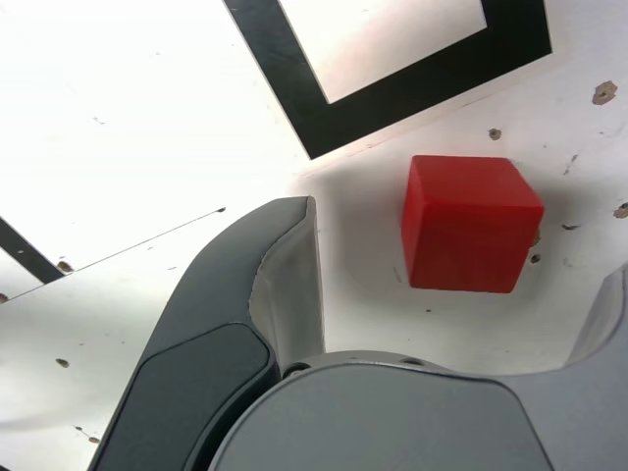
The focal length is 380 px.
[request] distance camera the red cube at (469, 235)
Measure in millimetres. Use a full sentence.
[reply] The red cube at (469, 235) is at a depth of 133mm.
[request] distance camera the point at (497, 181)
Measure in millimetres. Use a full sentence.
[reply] The point at (497, 181) is at a depth of 140mm.
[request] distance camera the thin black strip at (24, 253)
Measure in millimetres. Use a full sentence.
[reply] The thin black strip at (24, 253) is at a depth of 221mm.
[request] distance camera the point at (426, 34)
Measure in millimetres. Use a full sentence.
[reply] The point at (426, 34) is at a depth of 136mm.
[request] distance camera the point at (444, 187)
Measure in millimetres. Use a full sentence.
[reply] The point at (444, 187) is at a depth of 137mm.
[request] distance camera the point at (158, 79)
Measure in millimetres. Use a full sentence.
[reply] The point at (158, 79) is at a depth of 155mm.
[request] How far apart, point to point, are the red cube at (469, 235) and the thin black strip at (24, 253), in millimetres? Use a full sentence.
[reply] Taking depth into account, the red cube at (469, 235) and the thin black strip at (24, 253) are 240mm apart.
